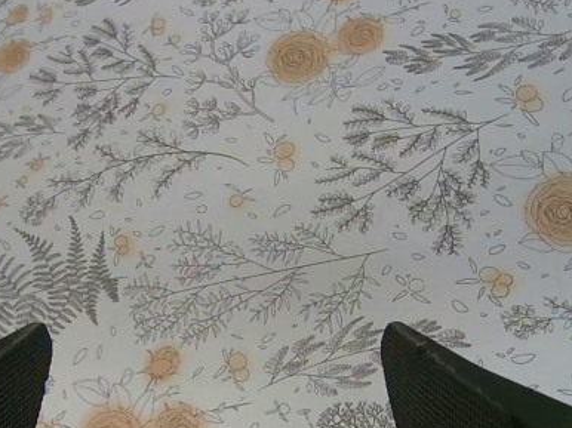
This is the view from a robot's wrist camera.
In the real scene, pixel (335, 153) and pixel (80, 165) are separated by 6.7 inches, point to point.
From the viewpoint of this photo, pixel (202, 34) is 15.9 inches away.
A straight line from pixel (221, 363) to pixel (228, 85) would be 7.1 inches long.
